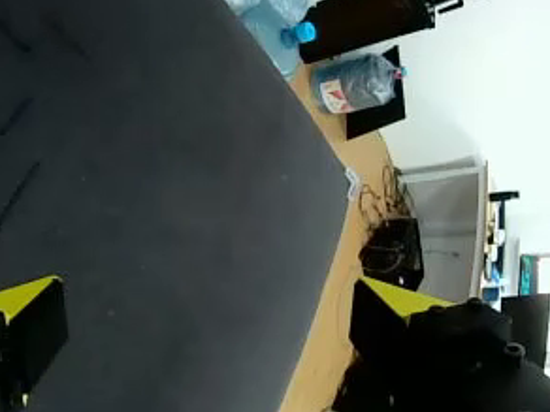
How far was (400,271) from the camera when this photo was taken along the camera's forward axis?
2.110 m

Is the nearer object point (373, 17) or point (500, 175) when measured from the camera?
point (373, 17)

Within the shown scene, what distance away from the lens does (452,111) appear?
210.2 cm

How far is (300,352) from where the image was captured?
1.541ft

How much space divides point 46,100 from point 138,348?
20.5 centimetres

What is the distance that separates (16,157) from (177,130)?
0.149 m

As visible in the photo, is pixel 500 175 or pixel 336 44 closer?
pixel 336 44

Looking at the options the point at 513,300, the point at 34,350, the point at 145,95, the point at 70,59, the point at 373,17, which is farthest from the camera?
the point at 513,300

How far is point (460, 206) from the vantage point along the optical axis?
2620 mm

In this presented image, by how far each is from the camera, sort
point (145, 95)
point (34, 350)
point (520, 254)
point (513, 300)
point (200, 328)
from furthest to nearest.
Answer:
1. point (520, 254)
2. point (513, 300)
3. point (200, 328)
4. point (145, 95)
5. point (34, 350)

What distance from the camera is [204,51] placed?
366 millimetres

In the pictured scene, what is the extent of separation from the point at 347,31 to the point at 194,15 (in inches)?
57.15

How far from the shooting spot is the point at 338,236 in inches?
21.70

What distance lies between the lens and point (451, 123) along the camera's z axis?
2.163m

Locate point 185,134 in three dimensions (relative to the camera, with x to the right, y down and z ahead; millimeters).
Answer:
(-79, -63, 344)

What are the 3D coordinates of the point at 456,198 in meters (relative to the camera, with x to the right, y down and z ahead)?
(1.267, -0.014, 2.576)

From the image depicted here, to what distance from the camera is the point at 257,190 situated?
418 mm

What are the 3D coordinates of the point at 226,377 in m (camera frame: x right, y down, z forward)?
(-0.043, 0.173, 0.372)

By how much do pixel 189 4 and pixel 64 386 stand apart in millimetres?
361

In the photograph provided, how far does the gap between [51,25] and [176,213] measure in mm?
185

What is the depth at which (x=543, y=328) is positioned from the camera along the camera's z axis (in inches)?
70.77

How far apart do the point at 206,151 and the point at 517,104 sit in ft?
6.997

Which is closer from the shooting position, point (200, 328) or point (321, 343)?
point (200, 328)
